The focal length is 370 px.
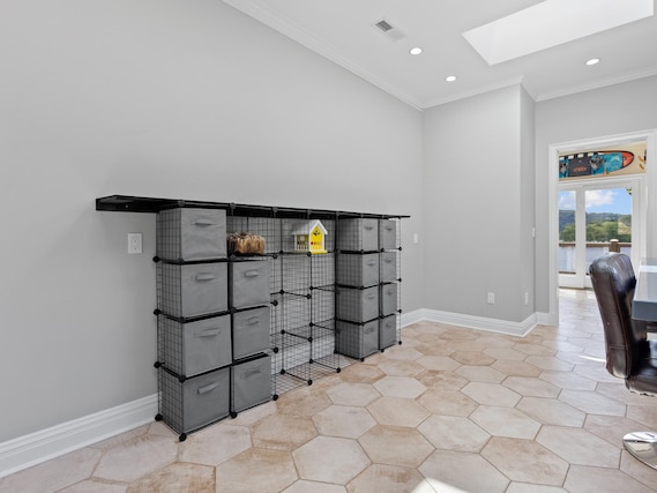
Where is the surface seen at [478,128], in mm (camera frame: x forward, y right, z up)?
(4037, 1675, 1311)

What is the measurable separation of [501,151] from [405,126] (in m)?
1.09

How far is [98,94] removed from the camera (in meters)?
1.98

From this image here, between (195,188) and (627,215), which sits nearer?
(195,188)

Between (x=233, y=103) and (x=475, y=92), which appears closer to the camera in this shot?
(x=233, y=103)

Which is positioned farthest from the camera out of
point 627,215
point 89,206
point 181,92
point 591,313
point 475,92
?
point 627,215

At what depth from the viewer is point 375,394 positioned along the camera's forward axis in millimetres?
2450

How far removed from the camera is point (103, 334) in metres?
2.00

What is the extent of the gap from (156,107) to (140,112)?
0.10 meters

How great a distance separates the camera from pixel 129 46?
208 cm

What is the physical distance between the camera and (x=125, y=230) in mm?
2076

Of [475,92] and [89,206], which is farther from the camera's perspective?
[475,92]

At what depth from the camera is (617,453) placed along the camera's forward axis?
1.73 metres

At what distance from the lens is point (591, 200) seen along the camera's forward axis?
23.0ft

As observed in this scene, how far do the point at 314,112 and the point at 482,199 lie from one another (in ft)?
6.94

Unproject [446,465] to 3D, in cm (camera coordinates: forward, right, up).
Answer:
(168, 55, -101)

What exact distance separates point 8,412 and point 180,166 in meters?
1.47

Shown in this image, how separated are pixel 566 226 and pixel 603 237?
683 mm

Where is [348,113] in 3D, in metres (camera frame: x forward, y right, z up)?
(3.48, 0.19, 1.25)

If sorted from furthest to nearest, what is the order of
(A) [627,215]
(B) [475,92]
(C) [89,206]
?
(A) [627,215]
(B) [475,92]
(C) [89,206]

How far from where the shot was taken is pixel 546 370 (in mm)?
2826

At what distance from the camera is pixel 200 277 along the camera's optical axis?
1.99m

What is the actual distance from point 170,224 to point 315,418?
1368mm
